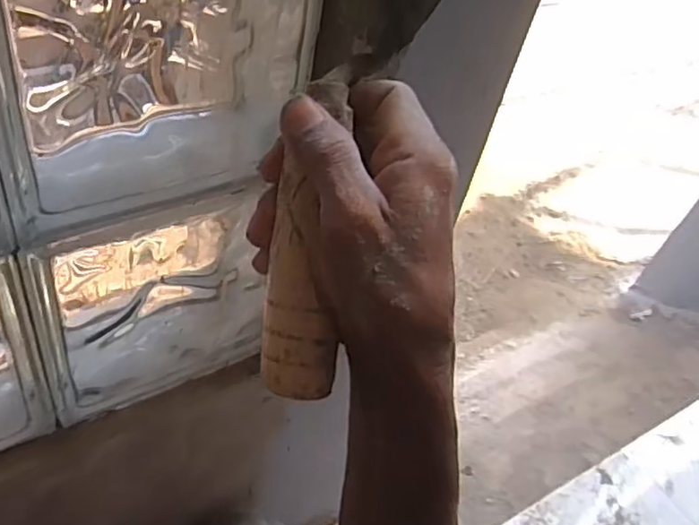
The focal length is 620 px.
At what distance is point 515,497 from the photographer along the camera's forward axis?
102.3cm

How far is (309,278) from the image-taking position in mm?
248

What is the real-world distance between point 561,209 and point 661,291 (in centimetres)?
48.1

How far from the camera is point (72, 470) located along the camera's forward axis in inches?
18.17

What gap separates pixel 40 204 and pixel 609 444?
1.044 m

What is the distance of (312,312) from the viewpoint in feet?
0.821

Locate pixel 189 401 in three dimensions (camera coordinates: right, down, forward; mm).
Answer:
(-133, 112, 503)

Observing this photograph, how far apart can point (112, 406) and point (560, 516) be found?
772mm

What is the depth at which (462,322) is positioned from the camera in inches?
55.27

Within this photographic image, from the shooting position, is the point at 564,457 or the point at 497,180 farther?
the point at 497,180

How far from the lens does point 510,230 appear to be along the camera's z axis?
70.92 inches

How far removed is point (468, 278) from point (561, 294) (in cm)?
20.5

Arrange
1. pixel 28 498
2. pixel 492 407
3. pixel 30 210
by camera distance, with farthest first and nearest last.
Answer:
1. pixel 492 407
2. pixel 28 498
3. pixel 30 210

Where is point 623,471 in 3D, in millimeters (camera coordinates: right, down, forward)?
(415, 319, 1076)

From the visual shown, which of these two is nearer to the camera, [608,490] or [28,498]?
[28,498]

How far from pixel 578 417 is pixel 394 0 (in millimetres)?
1034

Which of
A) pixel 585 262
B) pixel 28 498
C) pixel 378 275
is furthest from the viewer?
pixel 585 262

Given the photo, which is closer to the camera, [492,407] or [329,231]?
[329,231]

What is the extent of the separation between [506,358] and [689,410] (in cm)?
30.4

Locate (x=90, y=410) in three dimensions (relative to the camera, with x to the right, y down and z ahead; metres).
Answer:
(-0.194, 0.110, 0.448)

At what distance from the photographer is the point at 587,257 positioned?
5.606 ft

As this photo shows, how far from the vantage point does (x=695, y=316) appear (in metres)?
1.435

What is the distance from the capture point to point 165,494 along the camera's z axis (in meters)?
0.535
